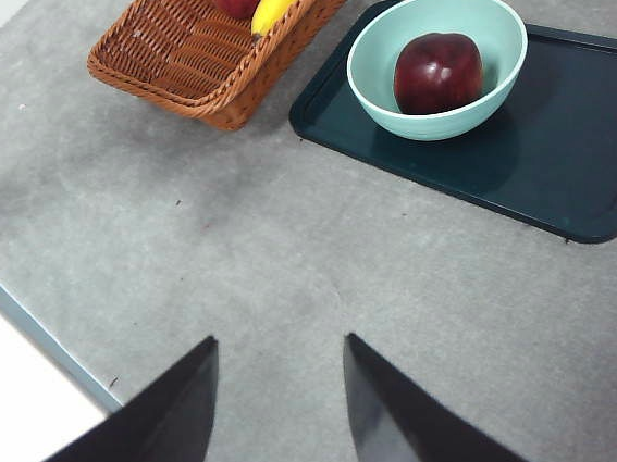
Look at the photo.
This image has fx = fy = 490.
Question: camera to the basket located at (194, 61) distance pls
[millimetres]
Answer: 508mm, roughly.

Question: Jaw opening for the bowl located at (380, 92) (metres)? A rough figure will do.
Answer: About 0.12m.

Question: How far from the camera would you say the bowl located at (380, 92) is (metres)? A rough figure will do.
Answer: It's 0.39m away.

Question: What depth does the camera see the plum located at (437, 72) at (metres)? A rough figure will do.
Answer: Roughly 0.33m.

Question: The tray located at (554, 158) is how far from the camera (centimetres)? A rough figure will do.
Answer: It's 33cm away.

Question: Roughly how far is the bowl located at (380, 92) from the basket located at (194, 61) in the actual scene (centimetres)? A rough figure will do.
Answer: Straight line: 22cm.

